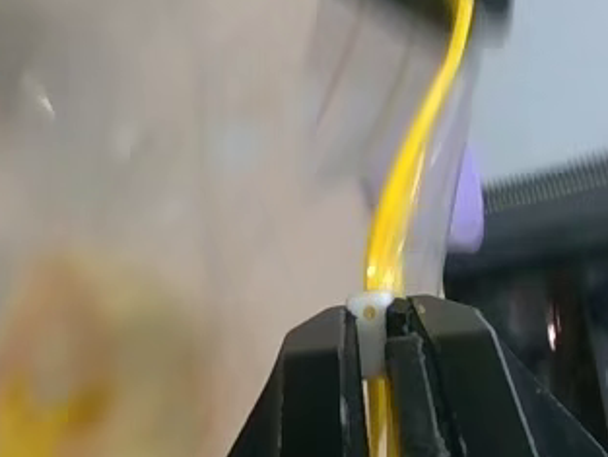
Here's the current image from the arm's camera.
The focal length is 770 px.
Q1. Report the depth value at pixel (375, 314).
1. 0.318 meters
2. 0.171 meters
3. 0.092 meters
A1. 3.

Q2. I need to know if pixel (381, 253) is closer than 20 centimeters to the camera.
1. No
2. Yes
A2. 2.

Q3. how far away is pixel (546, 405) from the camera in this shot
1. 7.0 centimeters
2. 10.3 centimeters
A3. 1.

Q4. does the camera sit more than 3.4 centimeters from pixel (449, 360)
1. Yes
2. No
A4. 1.

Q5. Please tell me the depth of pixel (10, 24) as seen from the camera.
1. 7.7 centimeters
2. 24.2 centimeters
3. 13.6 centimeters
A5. 2.

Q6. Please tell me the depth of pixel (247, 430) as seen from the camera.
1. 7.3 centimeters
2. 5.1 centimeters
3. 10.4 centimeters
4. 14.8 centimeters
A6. 1.

